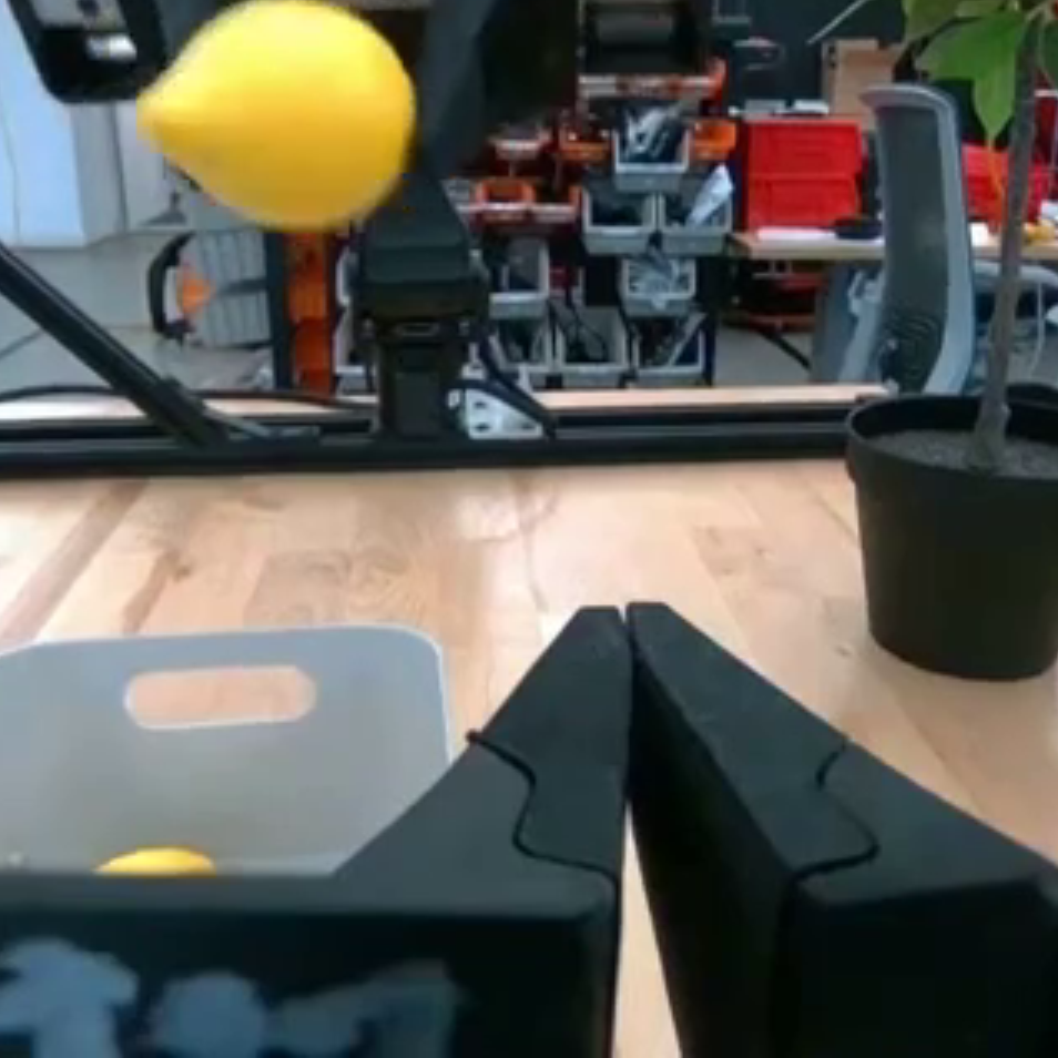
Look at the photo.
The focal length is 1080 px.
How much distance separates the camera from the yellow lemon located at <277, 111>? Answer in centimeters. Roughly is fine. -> 20 cm
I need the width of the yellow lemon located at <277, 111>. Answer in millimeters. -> 46 mm
